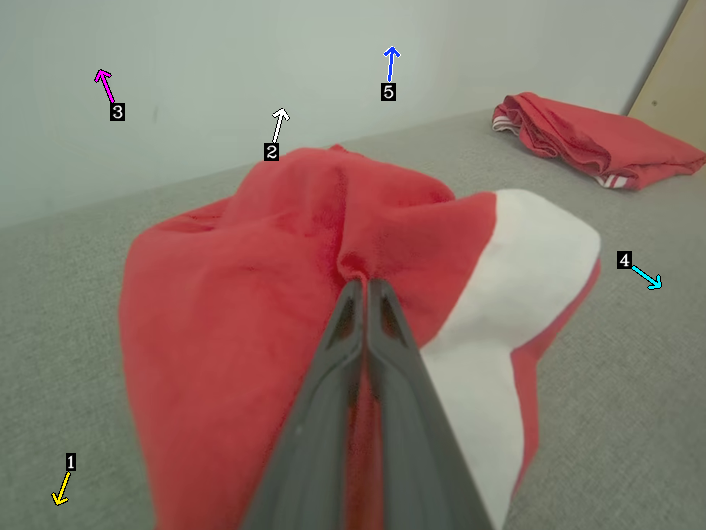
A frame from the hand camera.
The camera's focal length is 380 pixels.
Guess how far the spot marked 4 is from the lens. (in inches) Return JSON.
{"estimate_in": 9.5}
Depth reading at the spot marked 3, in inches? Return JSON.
{"estimate_in": 13.4}
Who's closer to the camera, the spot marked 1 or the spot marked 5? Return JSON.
{"estimate": "spot marked 1"}
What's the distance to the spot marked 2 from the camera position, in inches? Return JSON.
{"estimate_in": 18.5}
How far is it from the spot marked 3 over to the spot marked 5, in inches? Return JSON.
{"estimate_in": 13.9}
